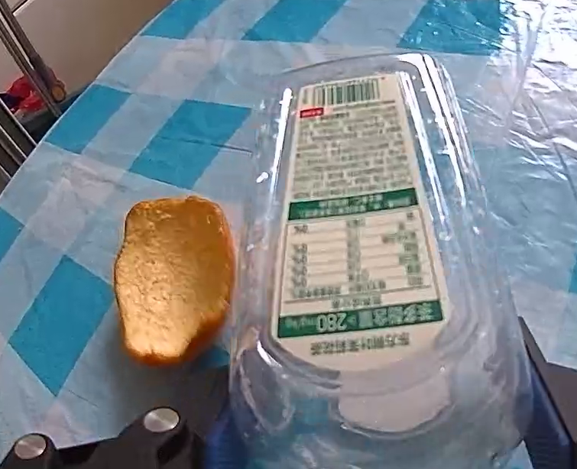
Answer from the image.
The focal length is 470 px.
**How much distance separates the camera from the spot at pixel (285, 232)?**
Roughly 94 mm.

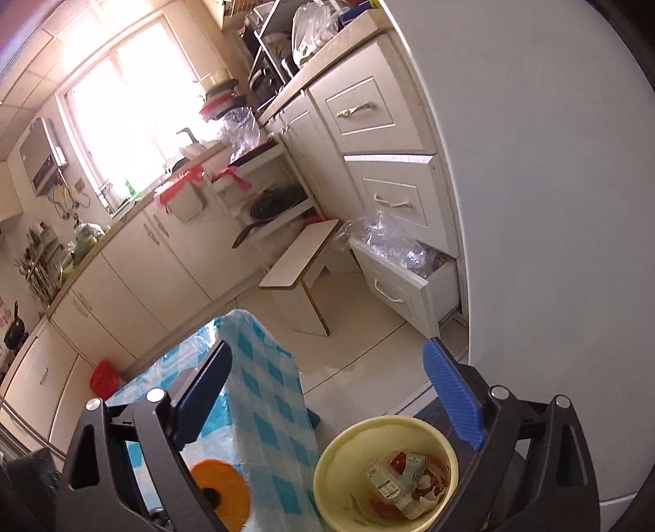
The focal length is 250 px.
**How much distance separates the camera from the spot at pixel (423, 437)?**
Roughly 313 mm.

